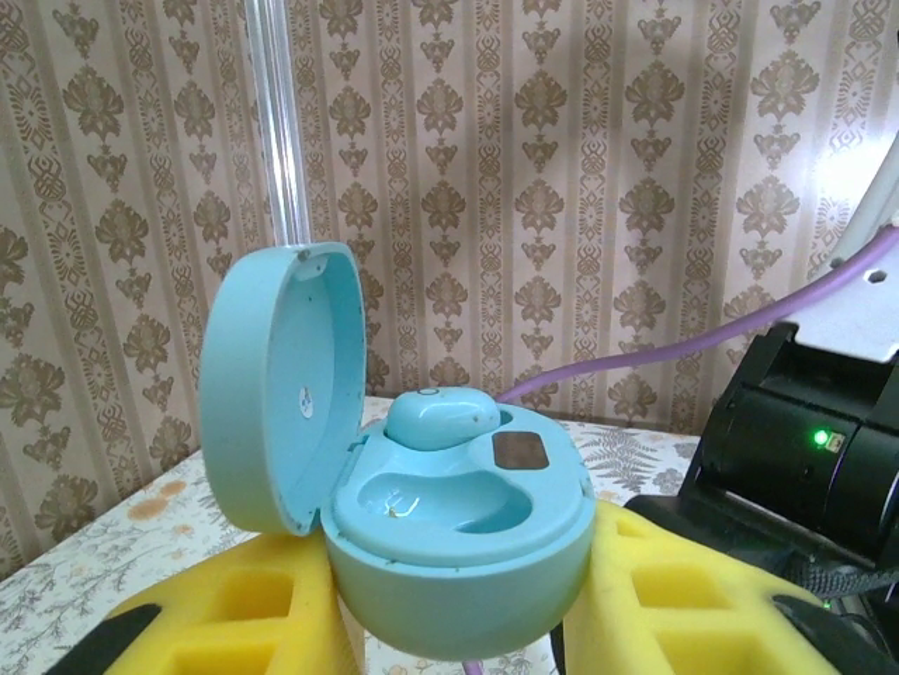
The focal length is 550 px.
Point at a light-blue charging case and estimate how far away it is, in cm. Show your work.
Location: (460, 535)
Opposite edges: (210, 318), (562, 613)
Apparent size = √((562 - 210)² + (613 - 318)²) = 459 px
Physical size ≈ 5.7 cm
Depth = focal length · physical size / apparent size = 550 · 5.7 / 459 = 6.8 cm
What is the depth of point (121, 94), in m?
0.606
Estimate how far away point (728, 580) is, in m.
0.065
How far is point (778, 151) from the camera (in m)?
0.645
